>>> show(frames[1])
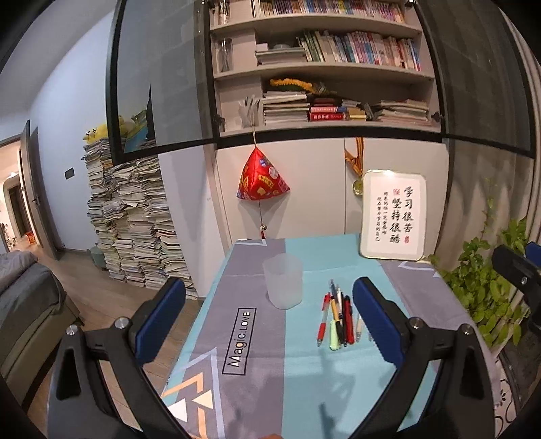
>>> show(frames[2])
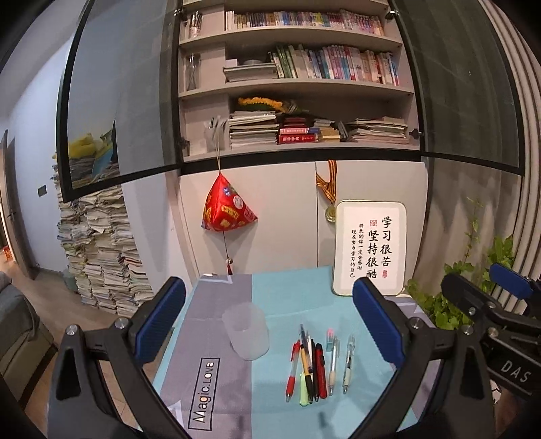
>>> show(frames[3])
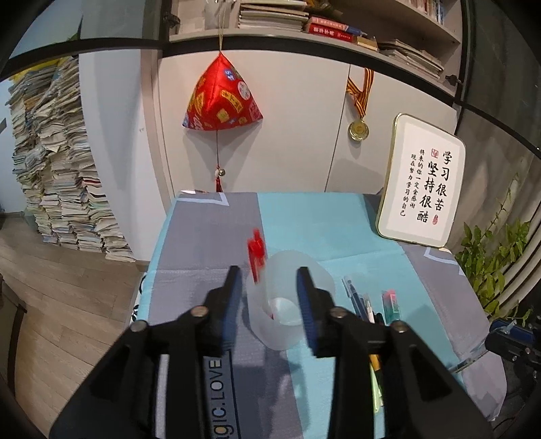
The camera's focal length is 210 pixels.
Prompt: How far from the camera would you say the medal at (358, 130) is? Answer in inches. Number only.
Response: 21.5

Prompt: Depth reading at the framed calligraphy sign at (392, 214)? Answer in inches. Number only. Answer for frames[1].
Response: 19.7

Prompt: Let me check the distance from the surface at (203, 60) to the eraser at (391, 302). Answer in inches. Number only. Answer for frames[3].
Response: 25.4

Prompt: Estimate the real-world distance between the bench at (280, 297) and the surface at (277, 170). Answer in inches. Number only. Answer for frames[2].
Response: 17.4

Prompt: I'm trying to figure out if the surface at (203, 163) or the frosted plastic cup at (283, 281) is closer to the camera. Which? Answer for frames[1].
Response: frosted plastic cup at (283, 281)

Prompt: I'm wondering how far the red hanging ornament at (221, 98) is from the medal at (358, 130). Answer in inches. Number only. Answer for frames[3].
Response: 16.2

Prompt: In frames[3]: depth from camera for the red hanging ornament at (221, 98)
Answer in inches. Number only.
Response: 13.9

